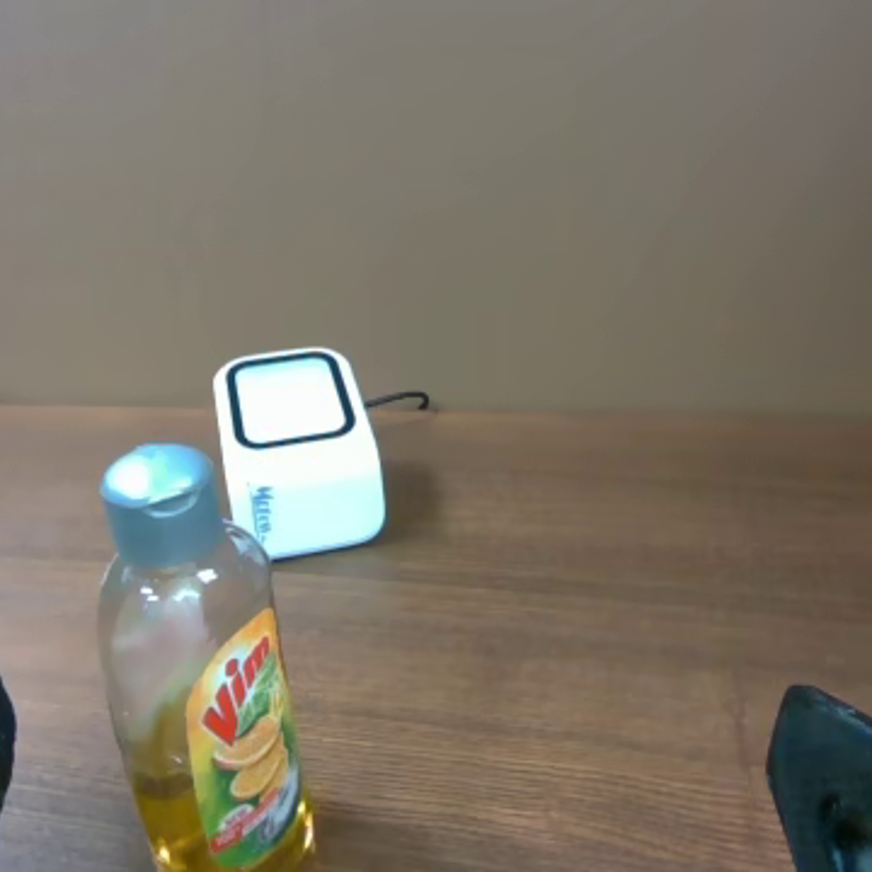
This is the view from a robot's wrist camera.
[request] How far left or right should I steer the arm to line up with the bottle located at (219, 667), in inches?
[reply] 2.1 inches to the left
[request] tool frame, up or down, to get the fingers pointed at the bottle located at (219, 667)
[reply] down
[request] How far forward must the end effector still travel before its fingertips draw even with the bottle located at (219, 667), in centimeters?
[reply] 11.2 centimeters
